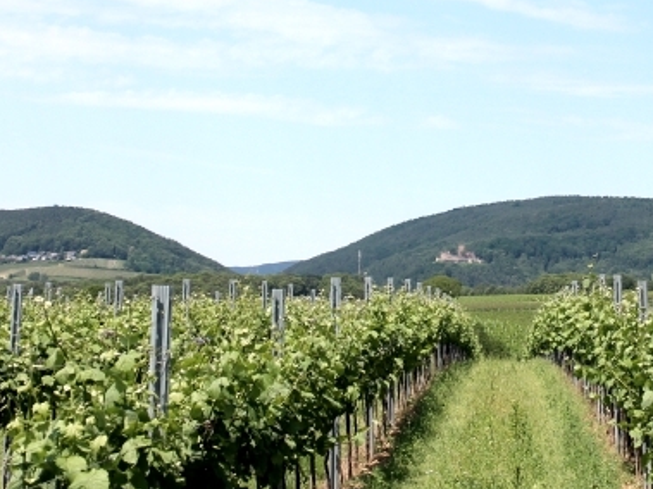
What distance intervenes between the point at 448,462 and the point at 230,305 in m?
5.46

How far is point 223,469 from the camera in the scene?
260 inches

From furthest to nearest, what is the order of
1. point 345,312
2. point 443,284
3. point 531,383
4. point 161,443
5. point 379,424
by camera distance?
point 443,284 > point 531,383 > point 379,424 > point 345,312 > point 161,443

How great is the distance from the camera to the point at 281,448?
26.3 feet

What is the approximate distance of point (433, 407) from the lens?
2079 cm

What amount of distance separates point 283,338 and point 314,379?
1.82m

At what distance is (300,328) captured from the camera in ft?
37.6

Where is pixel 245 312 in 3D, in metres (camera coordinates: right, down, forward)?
(-0.96, 0.83, 14.54)

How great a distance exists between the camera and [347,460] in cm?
1496

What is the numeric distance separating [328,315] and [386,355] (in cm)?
302

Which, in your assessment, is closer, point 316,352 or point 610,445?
point 316,352

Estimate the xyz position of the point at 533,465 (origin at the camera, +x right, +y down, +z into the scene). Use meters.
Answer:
(2.34, 2.52, 13.01)

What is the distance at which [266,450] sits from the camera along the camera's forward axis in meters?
7.61

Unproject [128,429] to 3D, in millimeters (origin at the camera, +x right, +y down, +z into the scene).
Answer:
(-872, 832, 5417)

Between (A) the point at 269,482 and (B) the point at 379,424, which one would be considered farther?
(B) the point at 379,424

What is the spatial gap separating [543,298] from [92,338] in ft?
75.9

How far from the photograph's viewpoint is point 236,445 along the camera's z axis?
6.98 m

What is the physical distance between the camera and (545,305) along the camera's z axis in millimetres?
29293

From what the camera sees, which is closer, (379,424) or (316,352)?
(316,352)

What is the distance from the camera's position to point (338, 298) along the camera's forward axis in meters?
14.5

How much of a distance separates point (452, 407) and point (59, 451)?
15933mm

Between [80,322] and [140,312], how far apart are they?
3.05m

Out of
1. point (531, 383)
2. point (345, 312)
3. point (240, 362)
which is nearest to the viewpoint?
point (240, 362)
